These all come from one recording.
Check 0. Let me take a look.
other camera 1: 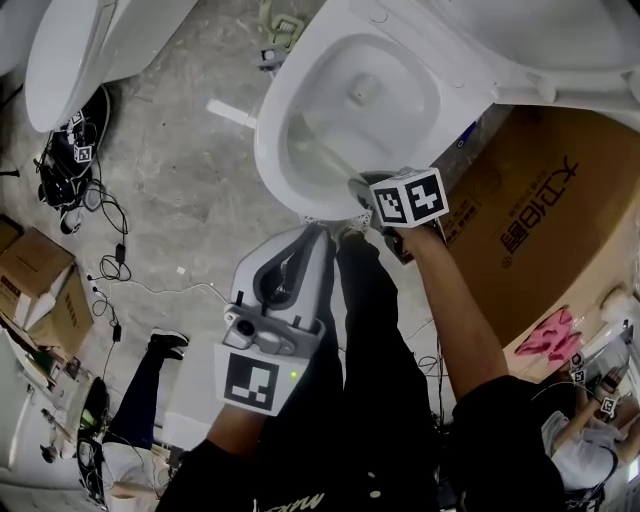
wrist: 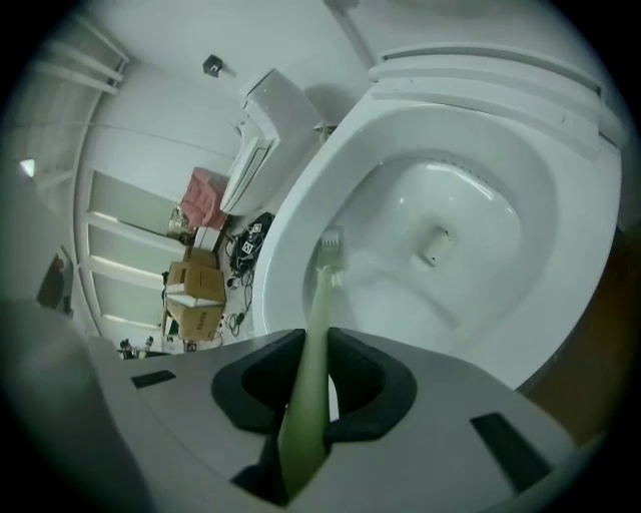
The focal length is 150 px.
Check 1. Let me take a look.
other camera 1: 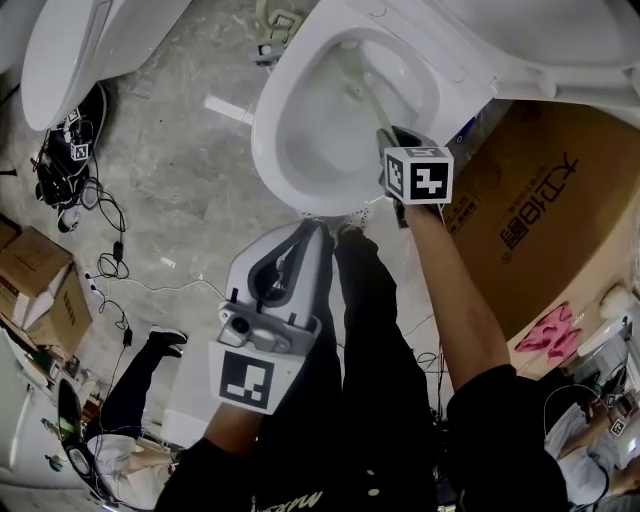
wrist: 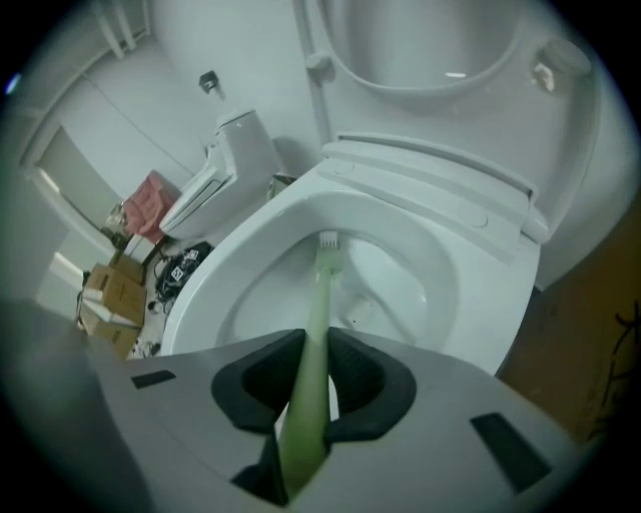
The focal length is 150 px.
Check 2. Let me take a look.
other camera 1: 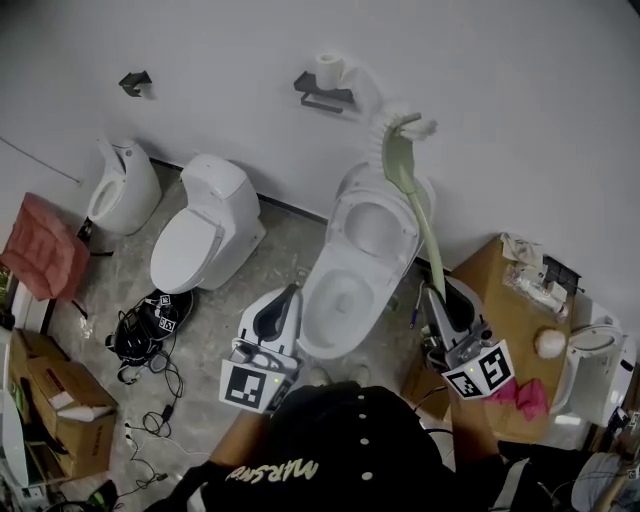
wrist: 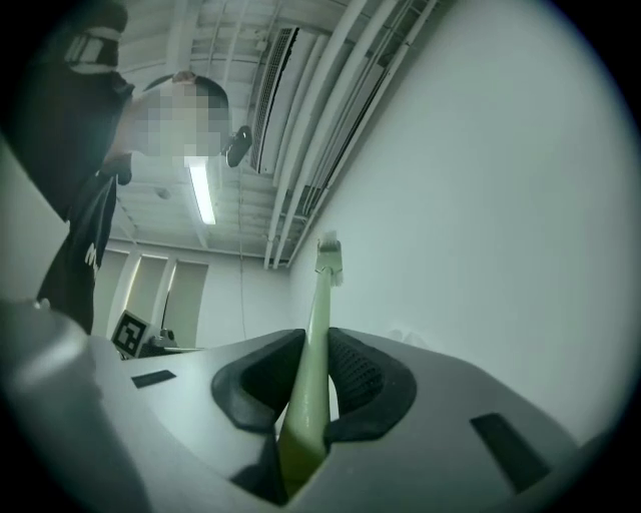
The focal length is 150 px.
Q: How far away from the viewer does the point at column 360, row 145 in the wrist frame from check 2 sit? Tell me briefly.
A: I'd say 112.6 centimeters.
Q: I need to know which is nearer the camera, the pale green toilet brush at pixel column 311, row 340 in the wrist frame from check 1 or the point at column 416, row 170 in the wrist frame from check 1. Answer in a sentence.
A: The closer one is the pale green toilet brush at pixel column 311, row 340 in the wrist frame from check 1.
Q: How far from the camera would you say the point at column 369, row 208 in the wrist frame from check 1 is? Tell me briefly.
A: Roughly 21.4 centimeters from the viewpoint.
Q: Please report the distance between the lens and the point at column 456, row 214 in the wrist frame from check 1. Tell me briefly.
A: Maybe 12.1 centimeters.
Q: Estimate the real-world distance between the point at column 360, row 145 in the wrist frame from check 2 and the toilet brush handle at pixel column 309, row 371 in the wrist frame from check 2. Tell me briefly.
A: approx 149.4 centimeters
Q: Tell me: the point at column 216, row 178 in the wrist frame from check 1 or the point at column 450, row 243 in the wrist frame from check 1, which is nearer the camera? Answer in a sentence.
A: That would be the point at column 450, row 243 in the wrist frame from check 1.
